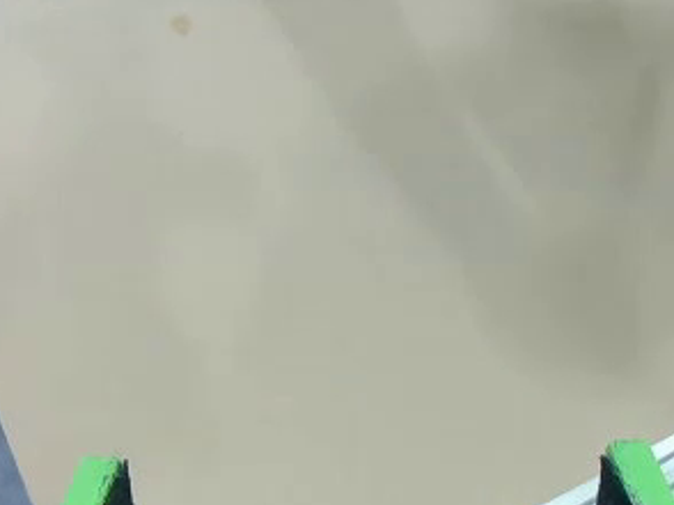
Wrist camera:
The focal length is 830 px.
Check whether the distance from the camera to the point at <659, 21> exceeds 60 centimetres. yes
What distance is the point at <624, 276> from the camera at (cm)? 69.3 centimetres
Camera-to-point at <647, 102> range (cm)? 73.1 centimetres
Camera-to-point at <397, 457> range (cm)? 64.6 centimetres
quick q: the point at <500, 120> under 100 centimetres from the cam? yes
